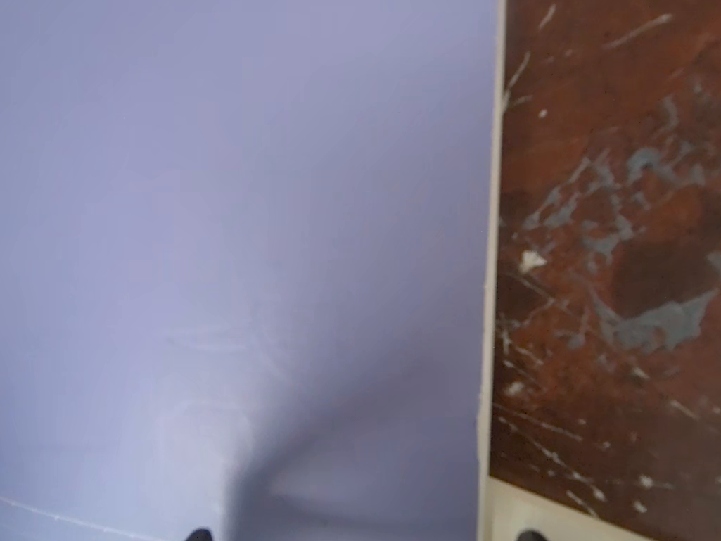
- Euclidean the surface at (483,537)–the surface at (237,500) (centimetres): 5.6
- closer to viewer the surface at (483,537) vs the surface at (692,57): surface at (692,57)
- camera range to the surface at (237,500) (centimetres): 11.1
- dist the surface at (334,463) to the surface at (40,29) (centimetres): 10.8
